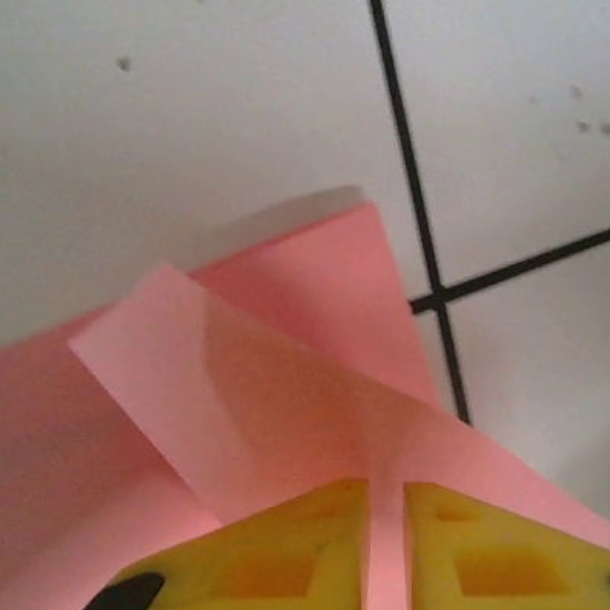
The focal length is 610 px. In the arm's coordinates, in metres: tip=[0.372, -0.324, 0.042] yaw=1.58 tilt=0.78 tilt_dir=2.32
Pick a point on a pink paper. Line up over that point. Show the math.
Pink paper: at (260, 420)
Spot straight below the gripper: (318, 481)
Offset right in the image ≈ -0.011 m
Offset up in the image ≈ 0.012 m
Image right, in the arm's axes = (cos(yaw), sin(yaw)) = (cos(1.58), sin(1.58)) = (-0.009, 1.000)
Image up, in the arm's axes = (-sin(yaw), cos(yaw)) = (-1.000, -0.009)
Move = offset right × image right + offset up × image up = -0.011 × (-0.009, 1.000) + 0.012 × (-1.000, -0.009) = (-0.012, -0.011) m
Target = tip + move = (0.372, -0.324) + (-0.012, -0.011) = (0.360, -0.335) m
Distance to move = √((-0.012)² + (-0.011)²) = 0.016 m
Lined up to begin with (within 0.02 m)? 0.016 < 0.02, so yes
